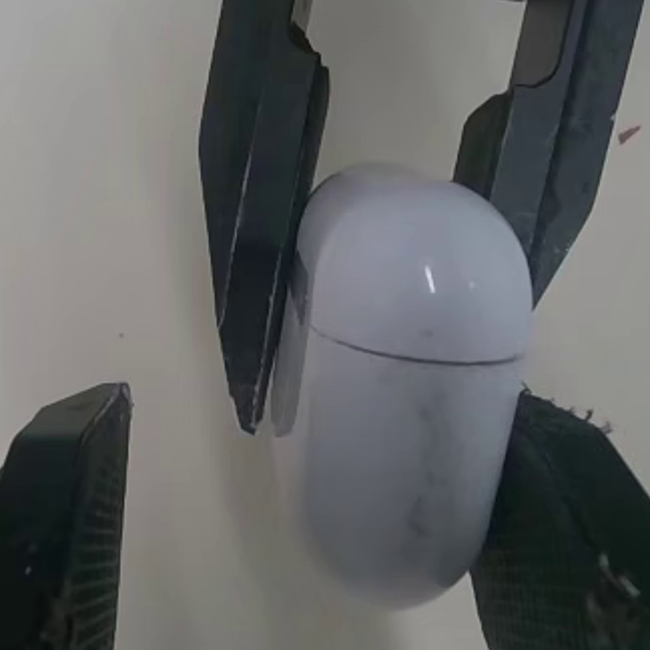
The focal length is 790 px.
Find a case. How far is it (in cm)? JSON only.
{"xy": [406, 380], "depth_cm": 7.3}
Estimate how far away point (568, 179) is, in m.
0.10
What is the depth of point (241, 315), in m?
0.10
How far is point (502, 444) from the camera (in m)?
0.08
